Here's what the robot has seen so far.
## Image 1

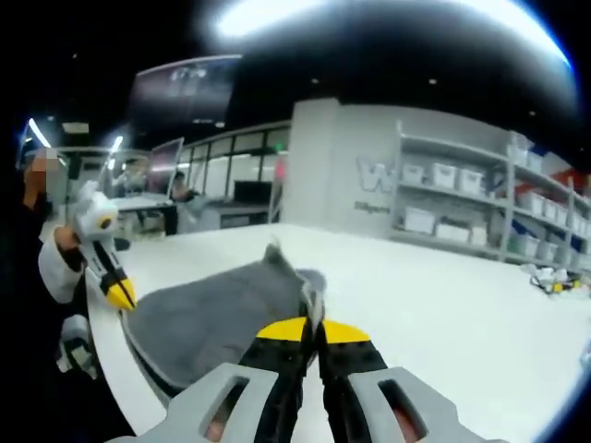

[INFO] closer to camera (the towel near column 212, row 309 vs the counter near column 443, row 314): the towel
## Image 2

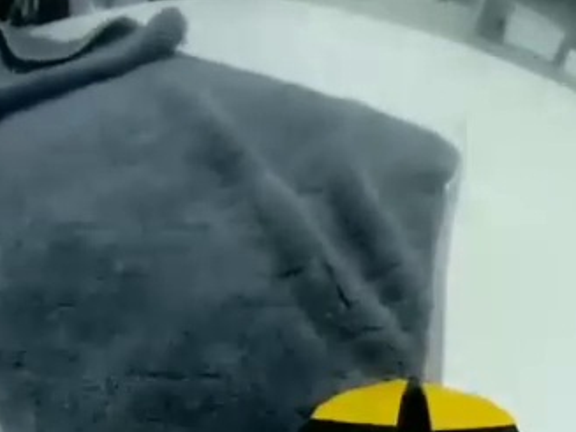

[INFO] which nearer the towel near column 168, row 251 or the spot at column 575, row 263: the towel near column 168, row 251
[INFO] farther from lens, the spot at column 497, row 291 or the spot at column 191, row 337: the spot at column 497, row 291
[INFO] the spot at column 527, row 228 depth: 0.6 ft
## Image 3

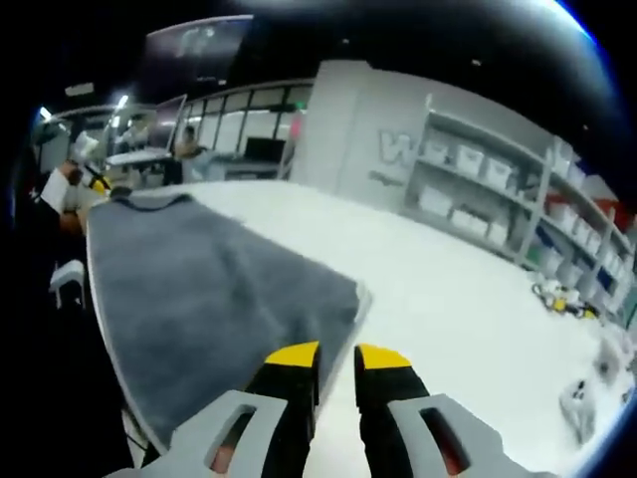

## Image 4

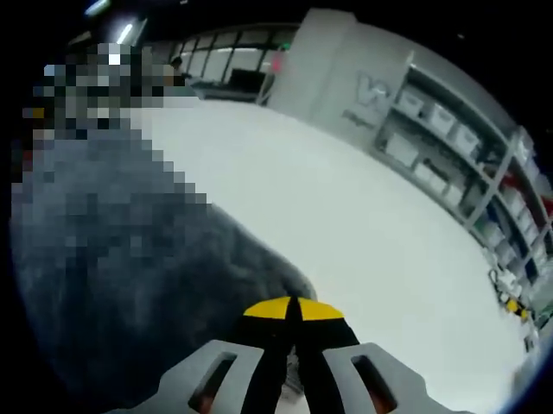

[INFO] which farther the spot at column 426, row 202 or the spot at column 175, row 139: the spot at column 426, row 202
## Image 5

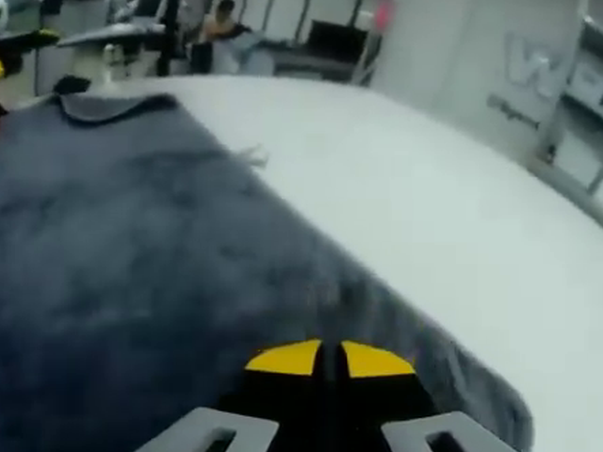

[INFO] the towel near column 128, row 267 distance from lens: 0.5 ft
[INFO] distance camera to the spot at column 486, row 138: 6.8 ft
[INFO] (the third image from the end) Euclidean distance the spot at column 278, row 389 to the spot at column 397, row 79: 11.2 ft
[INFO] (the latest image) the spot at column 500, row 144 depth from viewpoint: 6.6 ft
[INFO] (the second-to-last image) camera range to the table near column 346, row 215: 0.8 ft
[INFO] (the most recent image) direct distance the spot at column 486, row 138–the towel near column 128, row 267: 8.9 ft
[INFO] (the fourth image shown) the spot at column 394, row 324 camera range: 0.4 ft
